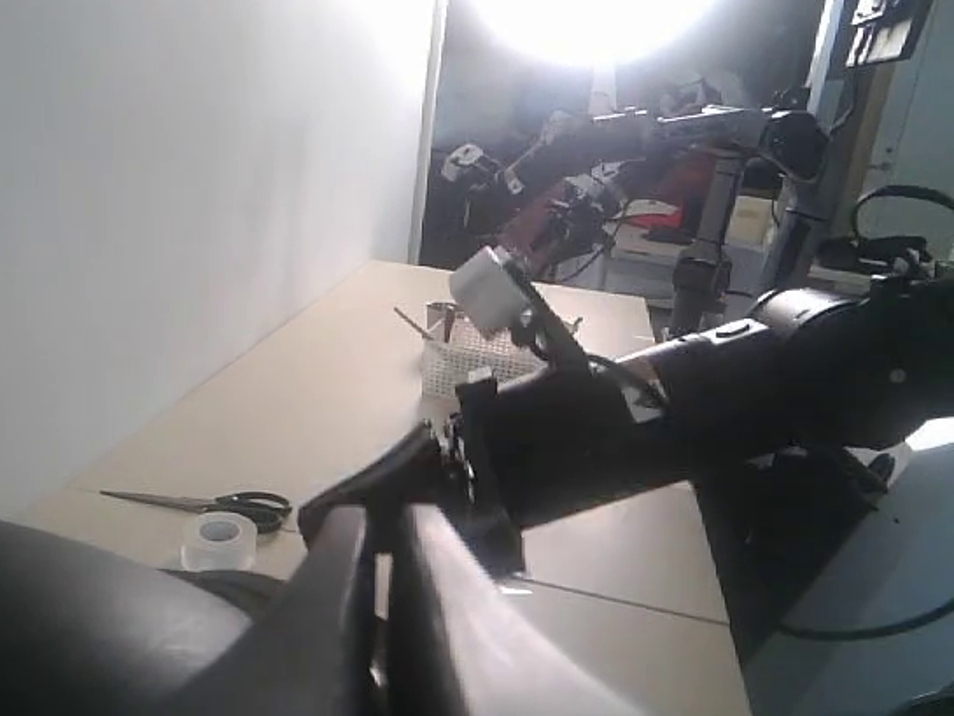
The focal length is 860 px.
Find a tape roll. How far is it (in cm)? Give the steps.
Position in the image: (221, 541)
Endpoints: (184, 542), (256, 542)
Size in the image = 256 - 184 = 72 px
True size ≈ 6.2 cm
Distance from the camera = focal length * true size / size in the image = 860 * 6.2 / 72 = 74.1 cm
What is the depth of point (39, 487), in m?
0.839
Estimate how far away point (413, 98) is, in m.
1.948
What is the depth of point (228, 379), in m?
1.199
